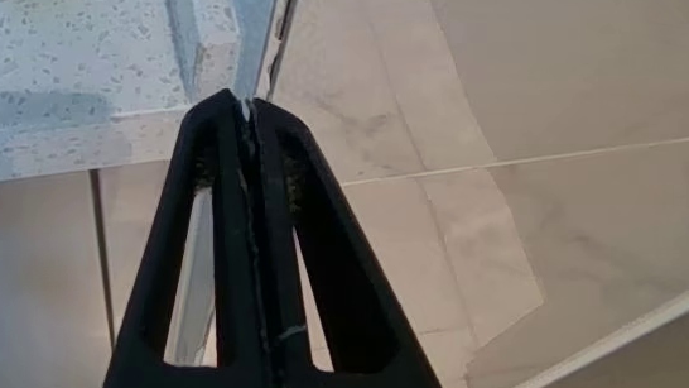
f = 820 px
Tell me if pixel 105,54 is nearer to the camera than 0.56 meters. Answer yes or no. Yes
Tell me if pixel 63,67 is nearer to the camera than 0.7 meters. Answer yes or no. Yes
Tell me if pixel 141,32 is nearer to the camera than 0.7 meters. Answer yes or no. Yes
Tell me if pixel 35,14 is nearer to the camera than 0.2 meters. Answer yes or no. No
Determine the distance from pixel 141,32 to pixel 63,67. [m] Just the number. 0.036
